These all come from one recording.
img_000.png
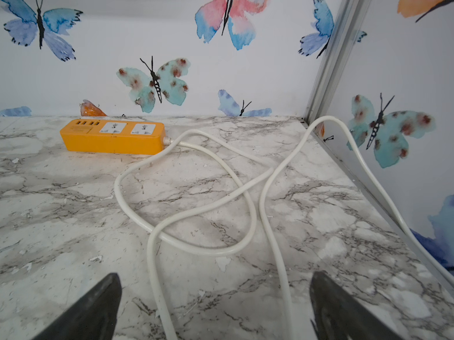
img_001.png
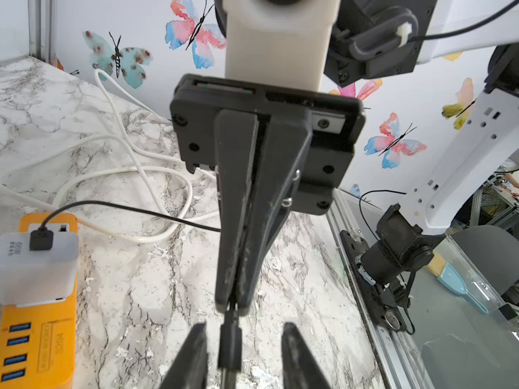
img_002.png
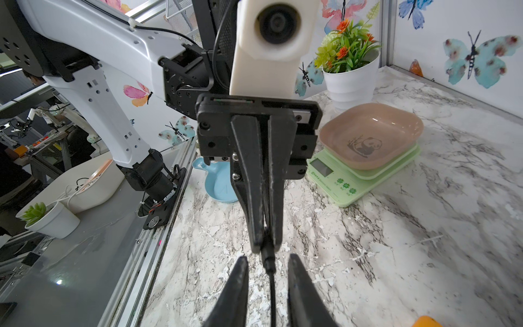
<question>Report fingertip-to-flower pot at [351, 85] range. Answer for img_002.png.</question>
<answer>Distance is 0.444 m.</answer>
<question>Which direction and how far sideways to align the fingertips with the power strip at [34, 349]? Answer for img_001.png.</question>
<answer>Something like 0.157 m left.</answer>
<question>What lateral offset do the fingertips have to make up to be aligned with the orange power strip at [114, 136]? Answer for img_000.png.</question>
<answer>About 0.154 m left.</answer>
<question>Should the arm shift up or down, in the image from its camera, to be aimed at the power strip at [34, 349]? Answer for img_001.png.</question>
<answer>Go down to aim at the power strip at [34, 349].</answer>
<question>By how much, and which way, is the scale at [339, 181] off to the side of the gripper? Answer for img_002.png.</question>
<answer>Should be 0.137 m right.</answer>
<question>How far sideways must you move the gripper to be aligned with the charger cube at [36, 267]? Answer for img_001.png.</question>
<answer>About 0.151 m left, I think.</answer>
